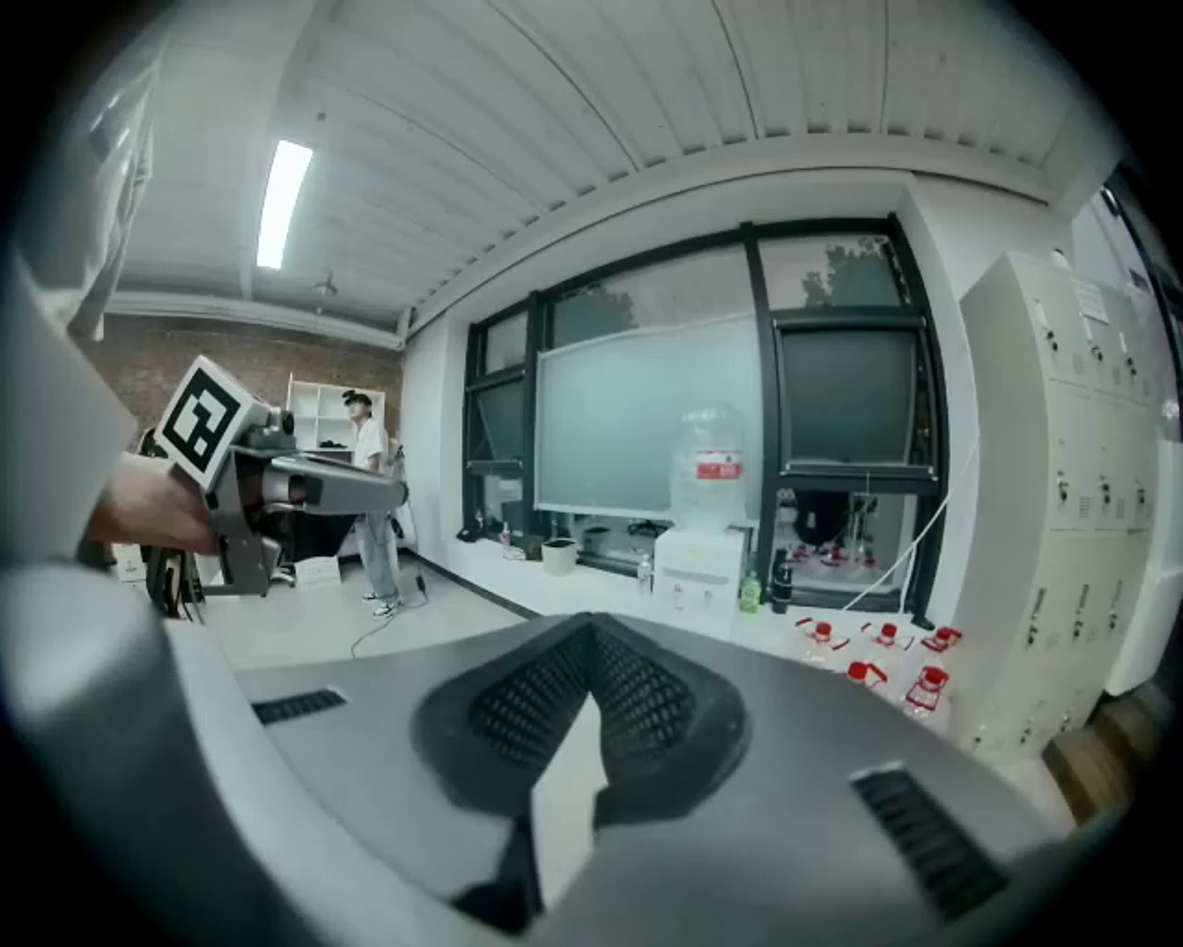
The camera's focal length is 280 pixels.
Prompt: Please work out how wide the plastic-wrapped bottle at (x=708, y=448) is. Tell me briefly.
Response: About 24.5 centimetres across.

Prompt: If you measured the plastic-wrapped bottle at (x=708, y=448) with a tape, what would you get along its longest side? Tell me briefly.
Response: Estimated 42.1 centimetres.

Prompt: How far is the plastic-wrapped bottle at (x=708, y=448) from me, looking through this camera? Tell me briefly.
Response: Maybe 89.5 centimetres.

